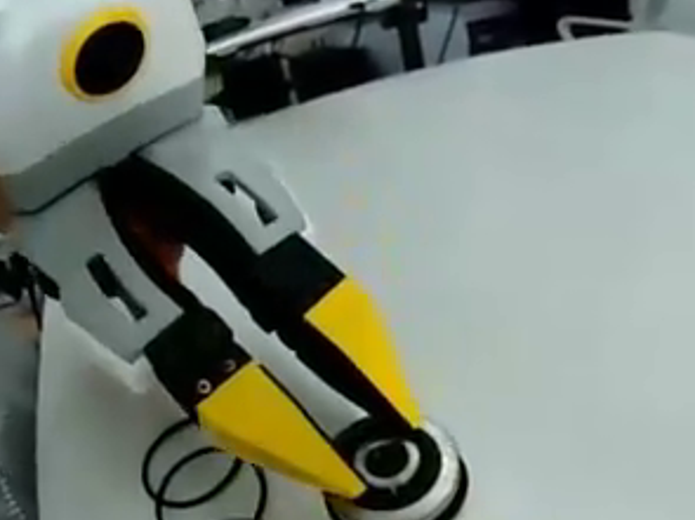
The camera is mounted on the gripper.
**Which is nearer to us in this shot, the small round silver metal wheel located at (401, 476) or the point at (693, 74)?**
The small round silver metal wheel located at (401, 476)

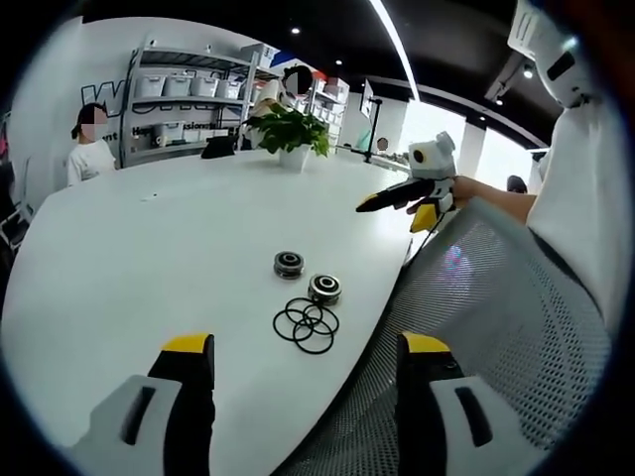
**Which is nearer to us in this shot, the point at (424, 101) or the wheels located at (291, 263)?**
The wheels located at (291, 263)

